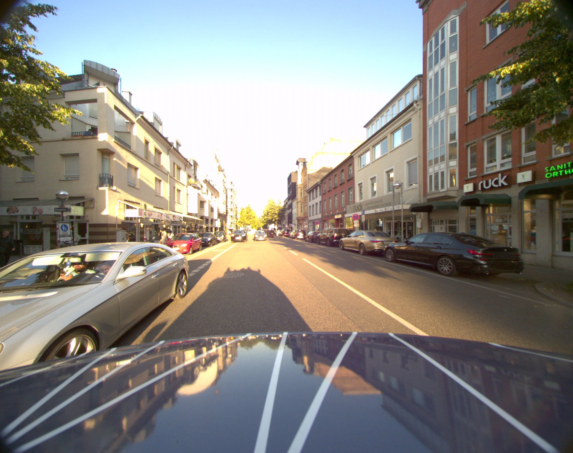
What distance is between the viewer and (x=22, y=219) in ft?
45.6

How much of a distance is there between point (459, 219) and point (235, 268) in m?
11.9

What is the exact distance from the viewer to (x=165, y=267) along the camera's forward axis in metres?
4.16

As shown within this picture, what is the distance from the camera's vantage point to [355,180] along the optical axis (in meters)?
22.7

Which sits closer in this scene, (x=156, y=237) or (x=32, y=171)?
(x=32, y=171)

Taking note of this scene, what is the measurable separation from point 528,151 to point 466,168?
7.79 meters

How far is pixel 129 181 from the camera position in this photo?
15.3 m

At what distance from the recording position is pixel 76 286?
3.31 meters

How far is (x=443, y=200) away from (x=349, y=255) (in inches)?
237

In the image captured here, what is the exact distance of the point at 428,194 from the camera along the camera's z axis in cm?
1248

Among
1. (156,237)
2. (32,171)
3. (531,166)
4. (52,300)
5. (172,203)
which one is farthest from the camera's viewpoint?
(172,203)

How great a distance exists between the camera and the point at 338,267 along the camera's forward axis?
8.69 meters

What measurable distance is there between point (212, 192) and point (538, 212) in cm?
4266

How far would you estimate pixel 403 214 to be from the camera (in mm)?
12579

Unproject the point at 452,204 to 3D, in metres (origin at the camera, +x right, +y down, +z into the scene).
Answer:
(8.82, -1.14, 10.95)

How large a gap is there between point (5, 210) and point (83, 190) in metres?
4.14

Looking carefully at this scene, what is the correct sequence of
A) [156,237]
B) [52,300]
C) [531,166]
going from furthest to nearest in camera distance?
1. [156,237]
2. [531,166]
3. [52,300]

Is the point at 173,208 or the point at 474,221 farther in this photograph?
the point at 173,208

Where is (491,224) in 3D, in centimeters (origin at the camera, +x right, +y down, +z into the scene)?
(1057, -11, 1061)

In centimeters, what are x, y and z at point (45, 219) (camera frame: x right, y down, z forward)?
(-1559, -43, 1322)

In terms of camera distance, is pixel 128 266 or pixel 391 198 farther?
pixel 391 198

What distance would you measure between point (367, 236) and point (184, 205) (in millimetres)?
22816

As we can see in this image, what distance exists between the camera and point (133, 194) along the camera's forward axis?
15406 millimetres
